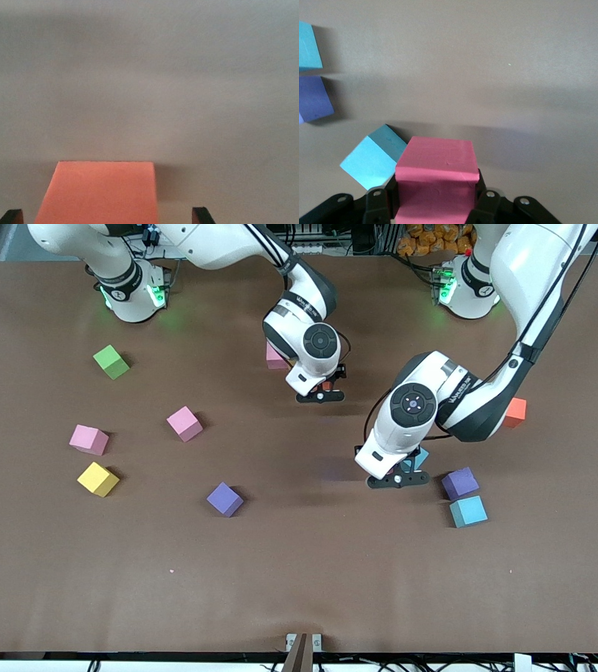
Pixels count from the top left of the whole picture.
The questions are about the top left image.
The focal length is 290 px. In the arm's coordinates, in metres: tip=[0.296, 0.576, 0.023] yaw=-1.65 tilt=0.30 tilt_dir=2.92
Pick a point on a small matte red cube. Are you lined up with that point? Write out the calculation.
Small matte red cube: at (100, 213)
Going straight down, the gripper lands at: (109, 211)
Error right in the picture: about -0.001 m
Error up in the picture: about 0.019 m
Picture right, in the arm's axes = (cos(yaw), sin(yaw)) = (cos(-1.65), sin(-1.65)) = (-0.079, -0.997)
Picture up, in the arm's axes = (-sin(yaw), cos(yaw)) = (0.997, -0.079)
Move = error right * picture right + error up * picture up = -0.001 * (-0.079, -0.997) + 0.019 * (0.997, -0.079) = (0.019, -0.001) m
Target = tip + move = (0.296, 0.576) + (0.019, -0.001) = (0.315, 0.575) m
Distance to move = sqrt(0.019^2 + (-0.001)^2) = 0.019 m
Lined up (within 0.02 m)? 0.019 < 0.02, so yes
